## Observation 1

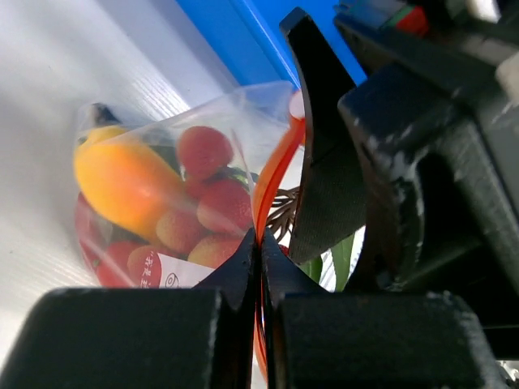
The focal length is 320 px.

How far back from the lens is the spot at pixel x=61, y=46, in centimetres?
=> Relative to the camera, the spot at pixel x=61, y=46 sits at a depth of 28.5 centimetres.
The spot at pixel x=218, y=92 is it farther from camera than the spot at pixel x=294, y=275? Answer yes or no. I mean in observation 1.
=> yes
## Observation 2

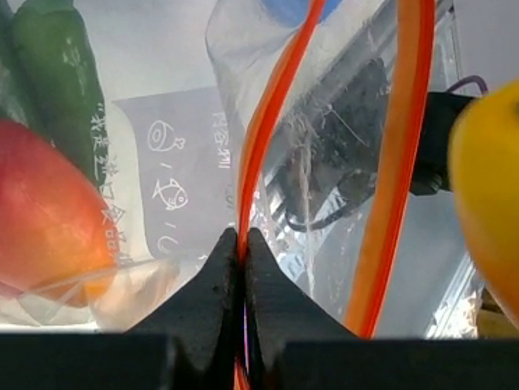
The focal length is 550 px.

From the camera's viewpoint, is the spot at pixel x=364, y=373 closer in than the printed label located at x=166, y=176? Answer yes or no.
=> yes
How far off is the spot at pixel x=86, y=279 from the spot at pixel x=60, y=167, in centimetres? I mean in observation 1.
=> The Euclidean distance from the spot at pixel x=60, y=167 to the spot at pixel x=86, y=279 measures 11.3 centimetres.
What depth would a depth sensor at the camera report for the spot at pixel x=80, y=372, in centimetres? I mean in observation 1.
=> The spot at pixel x=80, y=372 appears at a camera distance of 3.0 centimetres.
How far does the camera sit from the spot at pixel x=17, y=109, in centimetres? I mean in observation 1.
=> The distance between the lens and the spot at pixel x=17, y=109 is 27.3 centimetres.
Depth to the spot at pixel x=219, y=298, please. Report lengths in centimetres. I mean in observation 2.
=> Measured from the camera, the spot at pixel x=219, y=298 is 9.9 centimetres away.
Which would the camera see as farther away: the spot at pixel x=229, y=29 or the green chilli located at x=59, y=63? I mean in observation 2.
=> Depth comparison of the spot at pixel x=229, y=29 and the green chilli located at x=59, y=63: the farther is the spot at pixel x=229, y=29.
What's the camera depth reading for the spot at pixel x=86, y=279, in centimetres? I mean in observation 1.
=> Seen from the camera, the spot at pixel x=86, y=279 lies at a depth of 31.4 centimetres.
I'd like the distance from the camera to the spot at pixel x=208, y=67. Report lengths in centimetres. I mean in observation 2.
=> The estimated depth of the spot at pixel x=208, y=67 from the camera is 39.9 centimetres.
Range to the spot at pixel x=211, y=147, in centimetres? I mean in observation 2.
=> The spot at pixel x=211, y=147 appears at a camera distance of 40.5 centimetres.
